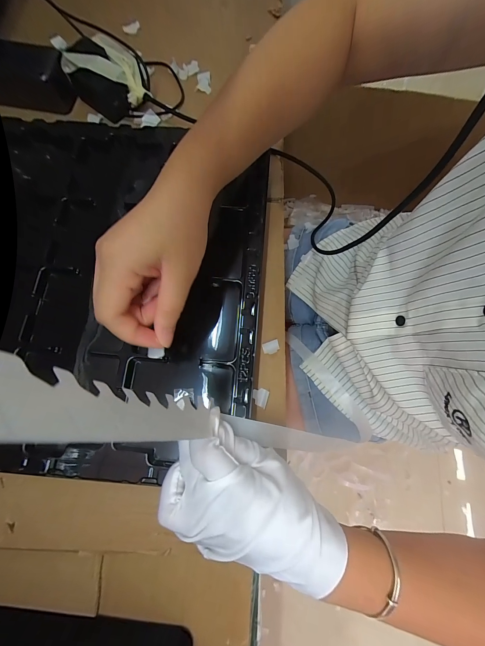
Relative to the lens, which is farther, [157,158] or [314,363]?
[314,363]

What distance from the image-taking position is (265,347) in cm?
30.2

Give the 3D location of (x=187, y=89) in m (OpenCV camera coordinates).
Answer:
(-0.081, -0.347, 0.403)

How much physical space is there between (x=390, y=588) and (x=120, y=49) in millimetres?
648

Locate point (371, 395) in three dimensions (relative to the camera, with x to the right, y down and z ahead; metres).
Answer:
(0.177, 0.100, 0.369)

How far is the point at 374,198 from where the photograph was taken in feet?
3.58

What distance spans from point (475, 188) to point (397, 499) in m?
1.07

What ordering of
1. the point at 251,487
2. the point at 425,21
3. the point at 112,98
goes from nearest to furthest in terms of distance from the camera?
the point at 251,487, the point at 425,21, the point at 112,98

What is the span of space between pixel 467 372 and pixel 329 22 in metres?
0.32

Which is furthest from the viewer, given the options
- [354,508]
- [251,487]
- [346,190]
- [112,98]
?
[346,190]

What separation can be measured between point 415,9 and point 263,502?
425 mm

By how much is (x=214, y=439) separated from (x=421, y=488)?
43.51 inches

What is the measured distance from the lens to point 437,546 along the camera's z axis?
0.859 ft

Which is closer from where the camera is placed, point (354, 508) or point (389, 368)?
point (389, 368)

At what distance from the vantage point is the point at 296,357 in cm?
44.5

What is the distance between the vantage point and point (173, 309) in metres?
0.20

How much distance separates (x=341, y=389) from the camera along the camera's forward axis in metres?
0.41

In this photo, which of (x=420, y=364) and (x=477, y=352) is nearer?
(x=477, y=352)

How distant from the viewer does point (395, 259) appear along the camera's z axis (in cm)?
29.8

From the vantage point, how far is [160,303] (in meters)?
0.20

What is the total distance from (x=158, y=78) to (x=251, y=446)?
1.749 feet

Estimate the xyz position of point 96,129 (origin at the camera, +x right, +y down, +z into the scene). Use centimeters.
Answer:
(-17.3, -22.8, 32.0)

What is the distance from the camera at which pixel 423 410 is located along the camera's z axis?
0.31 meters
